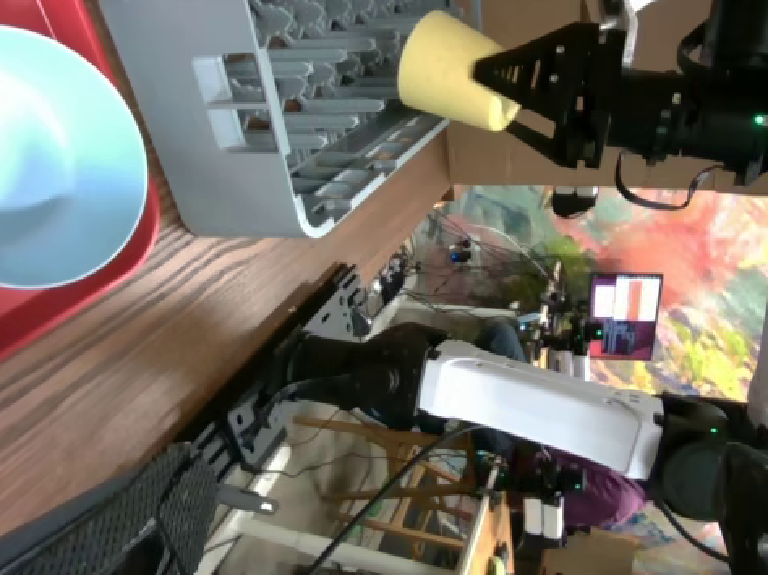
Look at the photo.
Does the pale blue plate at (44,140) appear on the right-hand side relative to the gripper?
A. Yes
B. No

B

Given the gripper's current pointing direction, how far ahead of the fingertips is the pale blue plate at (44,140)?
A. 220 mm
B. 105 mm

A

